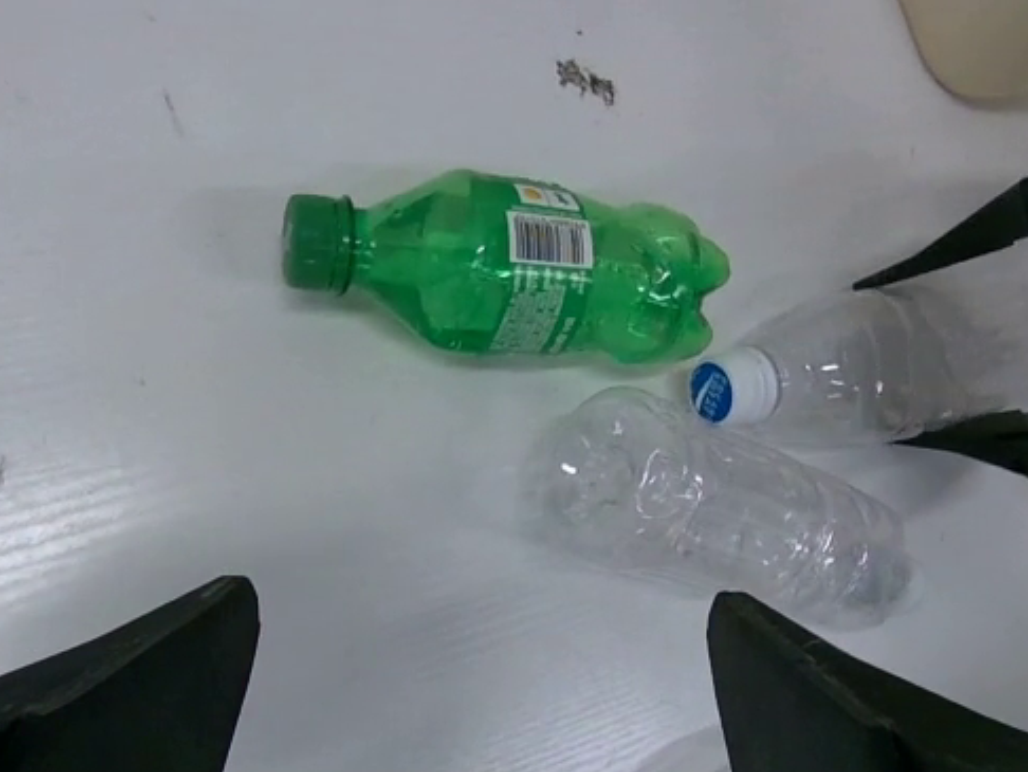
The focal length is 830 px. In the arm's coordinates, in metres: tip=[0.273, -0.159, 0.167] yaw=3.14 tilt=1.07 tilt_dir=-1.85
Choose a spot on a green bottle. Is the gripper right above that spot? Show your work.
Green bottle: at (502, 269)
Where the gripper would land: (298, 602)
Offset right in the picture ≈ 0.049 m
Offset up in the picture ≈ 0.107 m
Picture right, in the arm's axes = (cos(yaw), sin(yaw)) = (cos(3.14), sin(3.14)) = (-1.000, 0.002)
Picture up, in the arm's axes = (-sin(yaw), cos(yaw)) = (-0.002, -1.000)
Move = offset right × picture right + offset up × picture up = 0.049 × (-1.000, 0.002) + 0.107 × (-0.002, -1.000) = (-0.049, -0.107) m
Target = tip + move = (0.273, -0.159) + (-0.049, -0.107) = (0.224, -0.266) m
Distance to move = √((-0.049)² + (-0.107)²) = 0.118 m
Lined up (within 0.02 m)? 0.118 ≥ 0.02, so no
